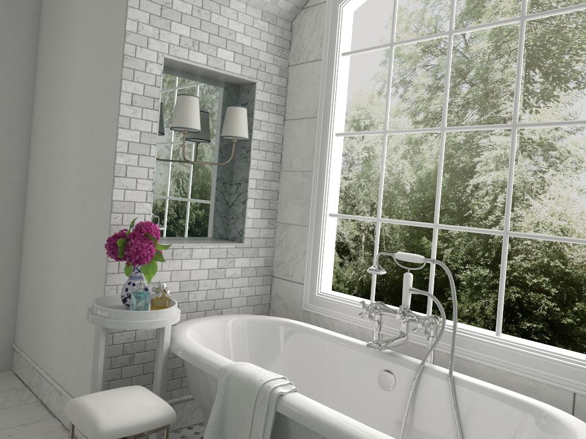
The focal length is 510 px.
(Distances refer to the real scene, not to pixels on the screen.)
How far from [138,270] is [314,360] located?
1.08 m

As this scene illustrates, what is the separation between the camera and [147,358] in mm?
2969

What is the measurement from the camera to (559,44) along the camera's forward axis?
714cm

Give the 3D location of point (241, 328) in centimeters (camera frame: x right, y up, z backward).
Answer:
(-30, -78, -302)

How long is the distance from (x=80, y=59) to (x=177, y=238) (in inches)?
51.2

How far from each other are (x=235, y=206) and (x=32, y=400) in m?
1.88

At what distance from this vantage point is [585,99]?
6852 mm

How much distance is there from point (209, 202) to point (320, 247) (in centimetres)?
81

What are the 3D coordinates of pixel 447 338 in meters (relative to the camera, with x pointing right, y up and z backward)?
(0.79, -0.72, -2.60)

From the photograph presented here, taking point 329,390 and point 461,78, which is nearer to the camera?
point 329,390

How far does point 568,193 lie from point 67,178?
20.9 ft

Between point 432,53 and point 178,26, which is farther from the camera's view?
point 432,53

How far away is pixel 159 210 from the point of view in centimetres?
318

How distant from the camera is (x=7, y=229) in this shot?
3.83 meters

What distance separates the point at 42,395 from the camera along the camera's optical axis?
3385 millimetres

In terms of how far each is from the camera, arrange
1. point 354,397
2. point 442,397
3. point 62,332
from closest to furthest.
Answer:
point 442,397 → point 354,397 → point 62,332

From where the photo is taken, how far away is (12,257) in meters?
3.87

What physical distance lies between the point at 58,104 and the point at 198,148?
1046mm

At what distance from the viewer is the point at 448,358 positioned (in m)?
2.59

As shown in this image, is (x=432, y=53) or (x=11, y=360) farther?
(x=432, y=53)

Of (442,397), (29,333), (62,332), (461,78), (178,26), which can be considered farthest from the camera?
(461,78)

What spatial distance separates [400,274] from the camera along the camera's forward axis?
883 centimetres

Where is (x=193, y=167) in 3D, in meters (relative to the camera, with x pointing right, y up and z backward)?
(-0.65, 0.20, -3.33)
